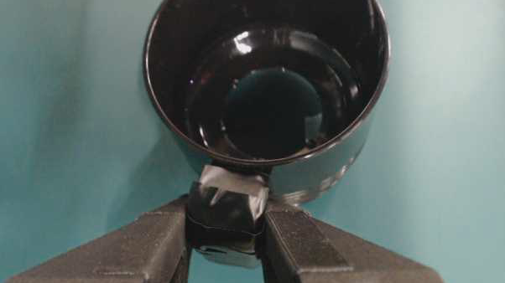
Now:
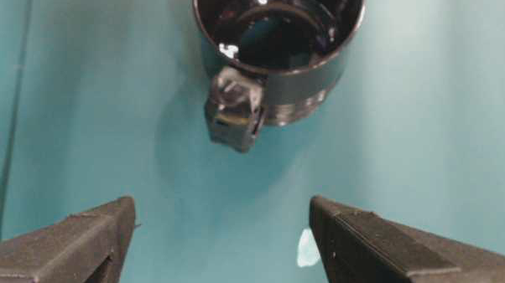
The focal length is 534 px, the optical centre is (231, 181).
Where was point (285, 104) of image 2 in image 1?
[297, 191]
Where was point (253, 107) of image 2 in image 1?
[250, 217]
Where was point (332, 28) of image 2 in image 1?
[353, 86]
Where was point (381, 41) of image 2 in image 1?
[417, 96]
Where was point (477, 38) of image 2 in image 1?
out of view
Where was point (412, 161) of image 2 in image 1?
[465, 261]
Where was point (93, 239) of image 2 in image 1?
on the gripper
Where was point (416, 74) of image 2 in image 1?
[465, 140]
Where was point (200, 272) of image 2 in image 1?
out of view
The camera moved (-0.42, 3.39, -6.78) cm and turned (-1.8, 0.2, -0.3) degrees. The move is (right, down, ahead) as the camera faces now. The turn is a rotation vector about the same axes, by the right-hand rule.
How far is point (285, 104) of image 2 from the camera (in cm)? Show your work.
Match in image 1: (297, 191)
Lens distortion: small
With the camera's turn undone = (297, 191) rotated by (1.8, -0.2, 0.3) degrees = (295, 175)
Disparity in y = 175 - 104 = 71 px
Pixels from centre = 175 - 181 = -6 px
Depth = (focal length · move down - pixels from centre · move ahead) / disparity = (534 · 3.39 - (-6) · (-6.78)) / 71 = (1810.26 - 40.68) / 71 = 1769.58 / 71 = 24.9 cm
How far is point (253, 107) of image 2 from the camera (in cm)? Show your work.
Match in image 1: (250, 217)
Lens distortion: small
With the camera's turn undone = (250, 217) rotated by (1.8, -0.2, 0.3) degrees = (248, 200)
Disparity in y = 200 - 107 = 93 px
Pixels from centre = 200 - 181 = 19 px
Depth = (focal length · move down - pixels from centre · move ahead) / disparity = (534 · 3.39 - 19 · (-6.78)) / 93 = (1810.26 - (-128.82)) / 93 = 1939.08 / 93 = 20.9 cm
